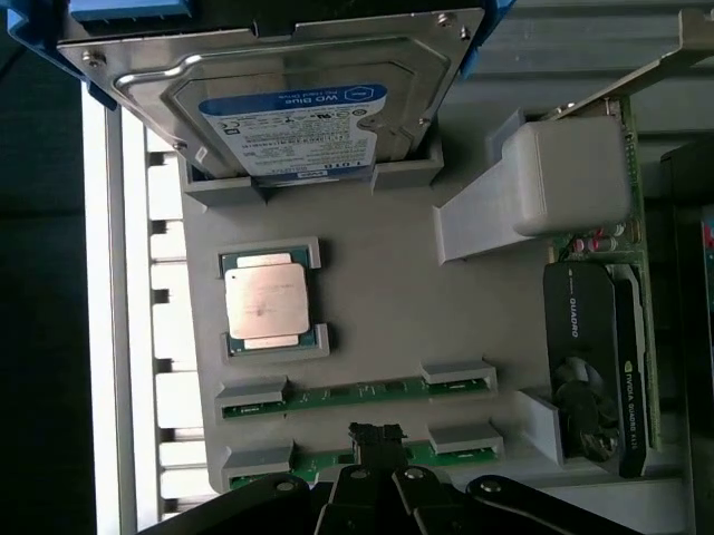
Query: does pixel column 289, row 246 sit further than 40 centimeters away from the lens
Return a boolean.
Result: false
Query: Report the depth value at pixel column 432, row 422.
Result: around 24.5 centimeters
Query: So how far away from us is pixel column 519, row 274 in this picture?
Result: around 24.9 centimeters
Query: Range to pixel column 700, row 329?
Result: around 24.3 centimeters
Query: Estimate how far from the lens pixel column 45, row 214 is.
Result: around 107.6 centimeters
